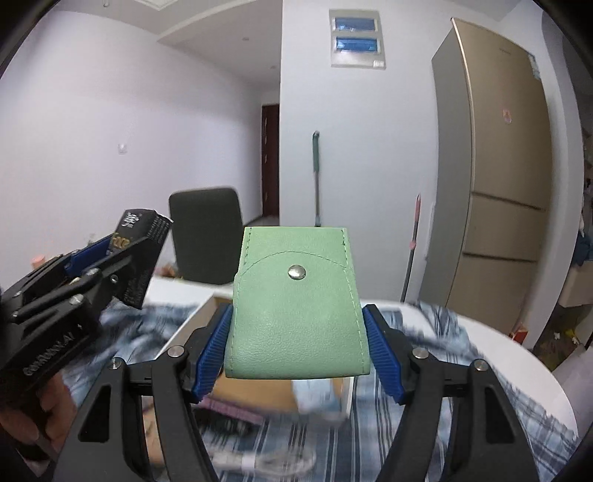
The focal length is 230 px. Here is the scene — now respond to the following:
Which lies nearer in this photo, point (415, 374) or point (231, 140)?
point (415, 374)

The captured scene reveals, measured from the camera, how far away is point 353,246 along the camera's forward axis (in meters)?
1.374

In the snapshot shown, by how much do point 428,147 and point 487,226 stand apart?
2.029 feet

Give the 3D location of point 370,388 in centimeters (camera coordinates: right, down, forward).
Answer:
(9.8, 18.5, 24.6)

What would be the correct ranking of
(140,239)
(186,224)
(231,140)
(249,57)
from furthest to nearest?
(231,140)
(249,57)
(186,224)
(140,239)

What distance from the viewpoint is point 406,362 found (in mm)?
70

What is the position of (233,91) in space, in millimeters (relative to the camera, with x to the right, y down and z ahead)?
(-917, -2322, 2708)

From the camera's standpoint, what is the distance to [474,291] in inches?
30.37

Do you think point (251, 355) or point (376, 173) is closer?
point (251, 355)

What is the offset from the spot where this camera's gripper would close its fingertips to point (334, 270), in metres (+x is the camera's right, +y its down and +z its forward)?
(0.021, -0.024, -0.001)

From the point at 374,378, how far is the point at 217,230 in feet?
3.185

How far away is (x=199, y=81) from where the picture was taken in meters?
1.978

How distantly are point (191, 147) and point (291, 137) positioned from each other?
1536 mm

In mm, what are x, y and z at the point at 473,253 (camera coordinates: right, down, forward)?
(739, 23, 731)

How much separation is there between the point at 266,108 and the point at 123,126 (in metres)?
2.982

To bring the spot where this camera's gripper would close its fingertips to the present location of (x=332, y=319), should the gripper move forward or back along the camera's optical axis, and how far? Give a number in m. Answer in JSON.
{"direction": "back", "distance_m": 0.020}

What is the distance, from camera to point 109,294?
9.0 cm

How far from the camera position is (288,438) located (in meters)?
0.183

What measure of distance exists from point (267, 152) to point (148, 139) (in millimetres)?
2603

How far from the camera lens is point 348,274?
0.126 m

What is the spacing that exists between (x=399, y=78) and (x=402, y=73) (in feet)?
0.135

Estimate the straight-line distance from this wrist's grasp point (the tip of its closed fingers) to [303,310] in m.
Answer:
0.018

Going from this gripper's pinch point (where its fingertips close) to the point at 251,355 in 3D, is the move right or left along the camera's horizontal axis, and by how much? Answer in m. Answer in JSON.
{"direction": "left", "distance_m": 0.022}

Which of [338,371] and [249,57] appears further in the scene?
[249,57]

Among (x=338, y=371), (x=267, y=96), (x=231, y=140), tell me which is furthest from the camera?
(x=267, y=96)

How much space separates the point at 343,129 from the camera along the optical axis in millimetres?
1162

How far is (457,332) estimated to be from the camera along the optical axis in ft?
1.019
